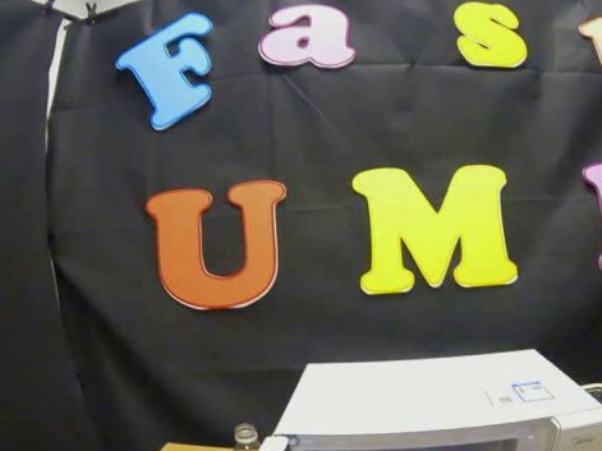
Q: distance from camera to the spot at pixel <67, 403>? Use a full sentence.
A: Along the camera's viewing axis, the spot at pixel <67, 403> is 28.3in out.
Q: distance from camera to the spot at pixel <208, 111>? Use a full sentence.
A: Along the camera's viewing axis, the spot at pixel <208, 111> is 34.1in out.
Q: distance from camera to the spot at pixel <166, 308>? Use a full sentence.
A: Along the camera's viewing axis, the spot at pixel <166, 308> is 31.6in out.
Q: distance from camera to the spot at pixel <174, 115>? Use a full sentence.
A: Along the camera's viewing axis, the spot at pixel <174, 115> is 34.1in out.
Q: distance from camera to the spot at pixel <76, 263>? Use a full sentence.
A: Along the camera's viewing axis, the spot at pixel <76, 263> is 32.2in out.
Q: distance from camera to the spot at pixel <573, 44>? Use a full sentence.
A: Along the camera's viewing axis, the spot at pixel <573, 44> is 31.6in out.
